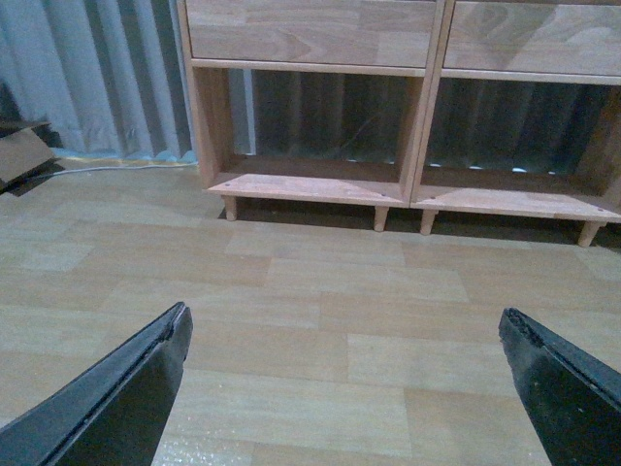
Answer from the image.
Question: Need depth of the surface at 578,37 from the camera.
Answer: The camera is 84.0 centimeters from the surface at 578,37.

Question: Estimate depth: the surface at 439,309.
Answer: About 88.4 centimeters.

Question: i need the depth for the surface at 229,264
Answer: The surface at 229,264 sits about 100.4 centimeters away.

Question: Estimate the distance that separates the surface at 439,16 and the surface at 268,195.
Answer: Estimated: 67.4 centimeters.

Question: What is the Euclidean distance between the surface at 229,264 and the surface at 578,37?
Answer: Somewhere around 95.8 centimeters.

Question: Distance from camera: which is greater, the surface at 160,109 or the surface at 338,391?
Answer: My answer is the surface at 160,109.

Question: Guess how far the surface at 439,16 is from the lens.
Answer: Roughly 84.6 centimeters.

